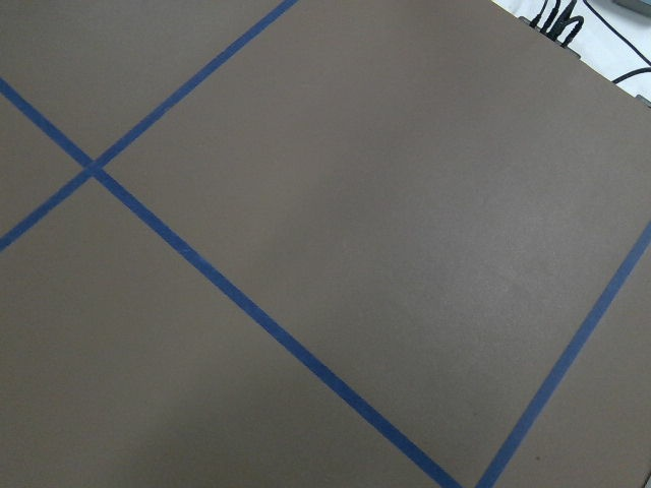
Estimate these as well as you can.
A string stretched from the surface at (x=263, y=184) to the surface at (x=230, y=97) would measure 9cm.
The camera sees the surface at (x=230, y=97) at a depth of 43cm.
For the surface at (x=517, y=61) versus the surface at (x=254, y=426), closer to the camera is the surface at (x=254, y=426).
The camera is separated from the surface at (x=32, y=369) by 34cm.
